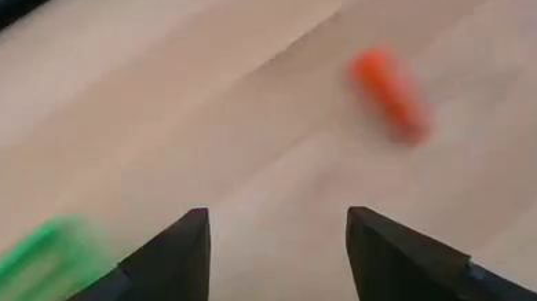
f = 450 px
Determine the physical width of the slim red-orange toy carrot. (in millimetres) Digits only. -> 20
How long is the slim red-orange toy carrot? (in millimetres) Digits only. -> 55
